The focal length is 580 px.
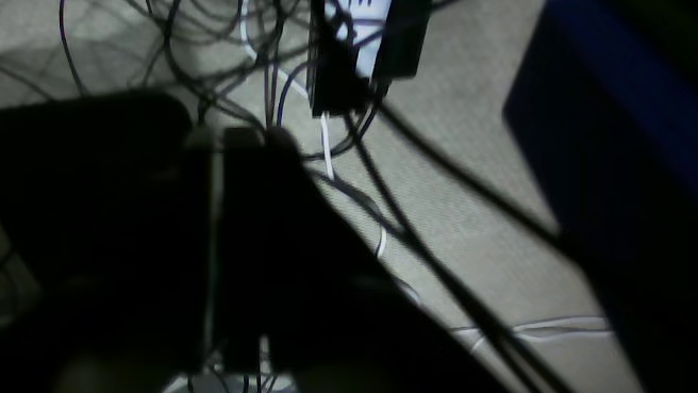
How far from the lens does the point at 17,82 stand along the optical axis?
2.260ft

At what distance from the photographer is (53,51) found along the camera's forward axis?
2.197 feet

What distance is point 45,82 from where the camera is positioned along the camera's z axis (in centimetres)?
69.6

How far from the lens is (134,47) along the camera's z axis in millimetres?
696

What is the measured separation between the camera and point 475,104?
2.826 ft

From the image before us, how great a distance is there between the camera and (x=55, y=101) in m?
0.717
